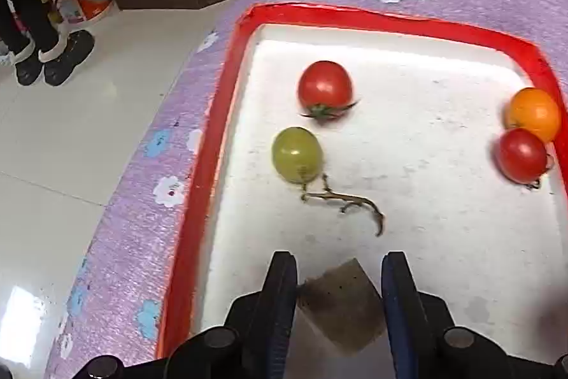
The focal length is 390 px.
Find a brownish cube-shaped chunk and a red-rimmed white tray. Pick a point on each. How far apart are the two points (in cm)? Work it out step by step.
Brownish cube-shaped chunk: pixel (342, 310), depth ~ 11.7 cm
Red-rimmed white tray: pixel (442, 171), depth ~ 21.5 cm
Difference across the image ~ 7.1 cm
Depth difference = 21.5 - 11.7 = 9.8 cm
Distance = sqrt(difference across the image**2 + depth difference**2) = sqrt(7.1**2 + 9.8**2) = 12.1 cm
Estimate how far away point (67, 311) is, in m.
0.181
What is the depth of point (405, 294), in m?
0.096
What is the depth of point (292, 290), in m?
0.114
